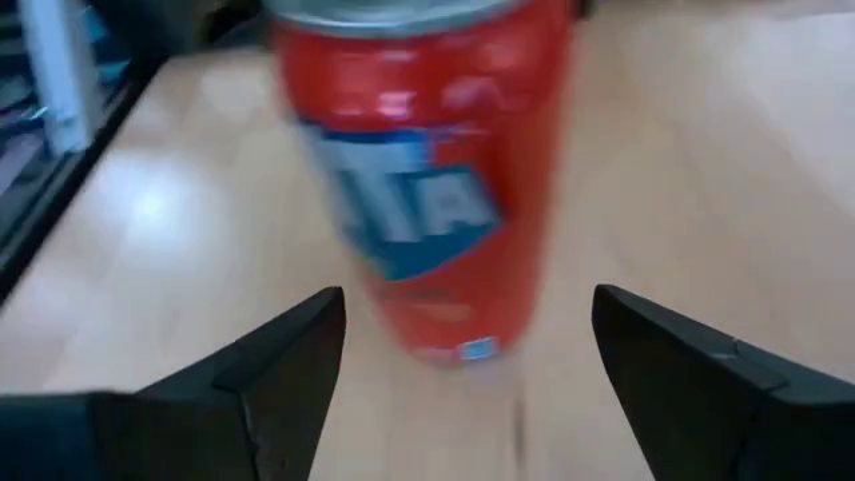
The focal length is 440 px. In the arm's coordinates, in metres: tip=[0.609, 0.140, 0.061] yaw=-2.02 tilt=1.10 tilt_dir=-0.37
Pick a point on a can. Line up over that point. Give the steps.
Can: at (421, 174)
Spot straight below the gripper: (480, 401)
Offset right in the picture ≈ -0.005 m
Offset up in the picture ≈ 0.009 m
Picture right, in the arm's axes = (cos(yaw), sin(yaw)) = (cos(-2.02), sin(-2.02)) = (-0.434, -0.901)
Picture up, in the arm's axes = (-sin(yaw), cos(yaw)) = (0.901, -0.434)
Move = offset right × picture right + offset up × picture up = -0.005 × (-0.434, -0.901) + 0.009 × (0.901, -0.434) = (0.010, 0.001) m
Goal = tip + move = (0.609, 0.140) + (0.010, 0.001) = (0.619, 0.141) m
Distance to move = √(0.010² + 0.001²) = 0.010 m
Lined up before the move (within 0.02 m)? 0.010 < 0.02, so yes
